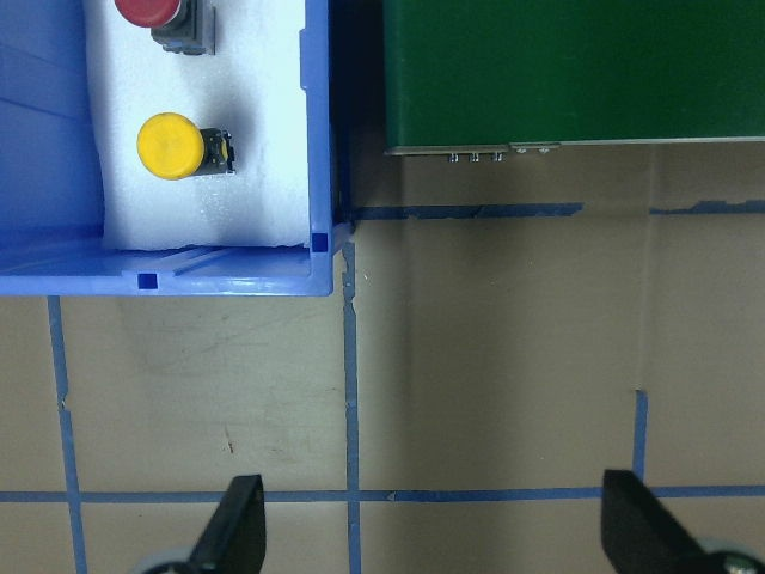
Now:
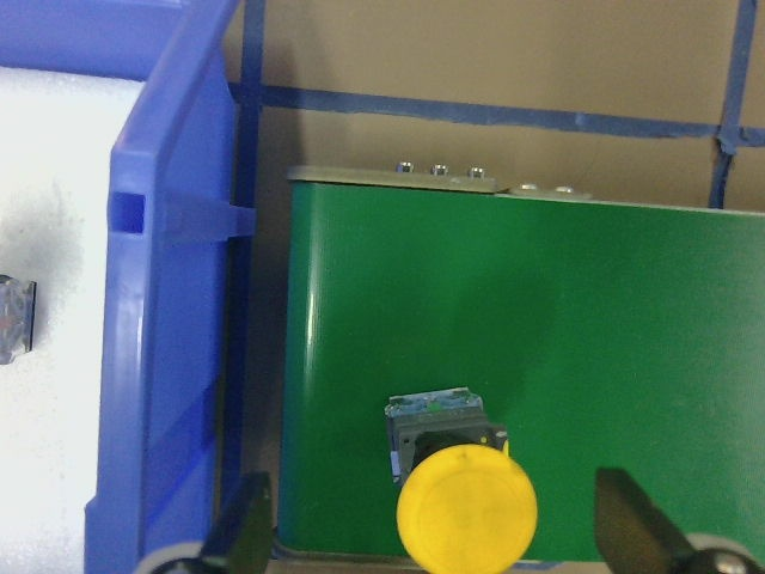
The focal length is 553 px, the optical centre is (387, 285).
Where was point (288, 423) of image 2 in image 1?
[389, 63]
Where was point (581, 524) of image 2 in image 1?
[588, 117]
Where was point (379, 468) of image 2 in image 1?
[451, 86]
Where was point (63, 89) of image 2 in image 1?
out of view
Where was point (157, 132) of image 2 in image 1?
out of view
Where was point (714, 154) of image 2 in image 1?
out of view
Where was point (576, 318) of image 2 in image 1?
out of view
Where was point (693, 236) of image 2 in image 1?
out of view
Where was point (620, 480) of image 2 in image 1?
on the gripper
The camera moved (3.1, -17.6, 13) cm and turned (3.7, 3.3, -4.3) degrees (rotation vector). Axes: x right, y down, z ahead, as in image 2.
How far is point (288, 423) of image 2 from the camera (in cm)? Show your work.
In image 1: (389, 63)
Lens distortion: small
With the camera's turn undone = (389, 63) rotated by (-3.7, -3.3, 4.3) degrees = (372, 103)
Shift in y = 103 − 423 = -320 px
Pixels from centre = 103 − 285 = -182 px
Depth = (focal length × move down − pixels from centre × move ahead) / shift = (553 × (-17.6) − (-182) × 13) / (-320) = (-9732.8 − (-2366)) / (-320) = -7366.8 / (-320) = 23.0 cm
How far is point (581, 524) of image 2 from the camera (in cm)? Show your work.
In image 1: (588, 117)
Lens distortion: small
With the camera's turn undone = (588, 117) rotated by (-3.7, -3.3, 4.3) degrees = (560, 172)
Shift in y = 172 − 524 = -352 px
Pixels from centre = 172 − 285 = -113 px
Depth = (focal length × move down − pixels from centre × move ahead) / shift = (553 × (-17.6) − (-113) × 13) / (-352) = (-9732.8 − (-1469)) / (-352) = -8263.8 / (-352) = 23.5 cm
